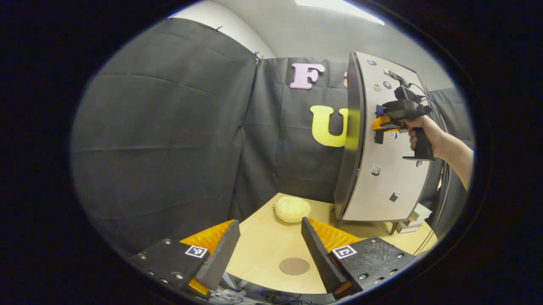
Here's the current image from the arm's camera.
Input: Range to the surface at (259,115)? Report lengths in m.
Output: 1.025
Input: how far away is the surface at (346,230) from the camera in this shot
Report lengths in m.
Output: 0.502
Input: Which one is more distant from the lens: the surface at (253,207) or the surface at (328,107)?
Output: surface at (253,207)
Input: Is the surface at (221,91) less than 2 meters out from the lens?
Output: yep
Input: Say whether the surface at (368,120) is located less than 0.8 meters from the camera that shot this.
Output: yep
